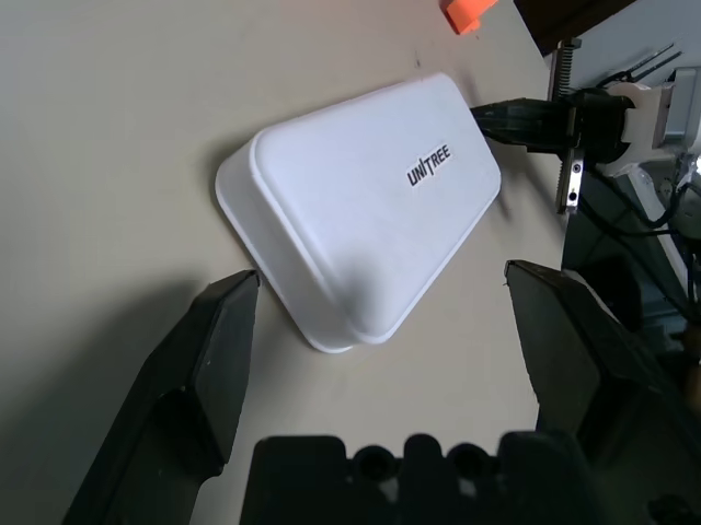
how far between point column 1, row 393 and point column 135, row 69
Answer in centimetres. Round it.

10 centimetres

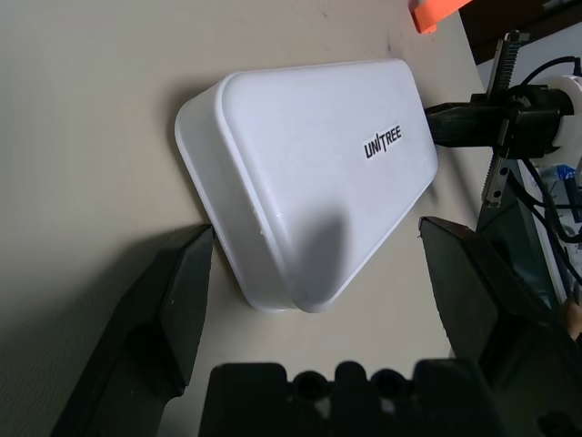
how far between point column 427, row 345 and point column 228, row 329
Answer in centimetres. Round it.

18 centimetres

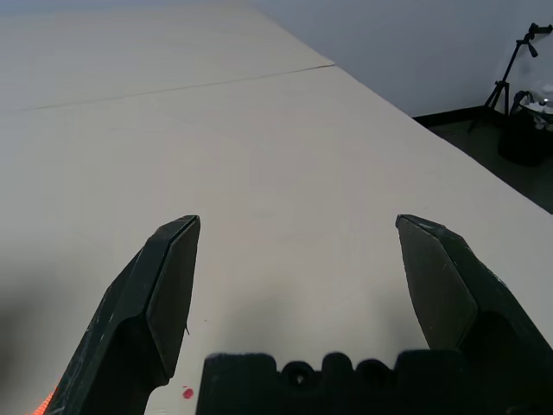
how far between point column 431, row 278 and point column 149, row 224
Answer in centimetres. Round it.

20 centimetres

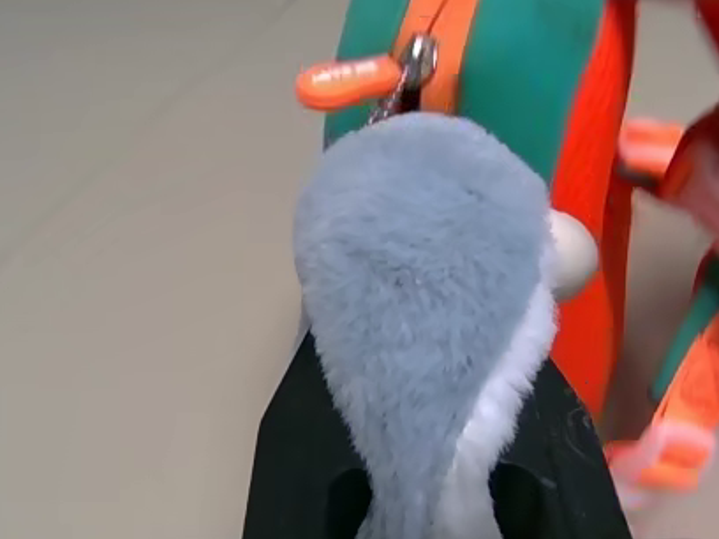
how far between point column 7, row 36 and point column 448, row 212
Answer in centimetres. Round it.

89 centimetres

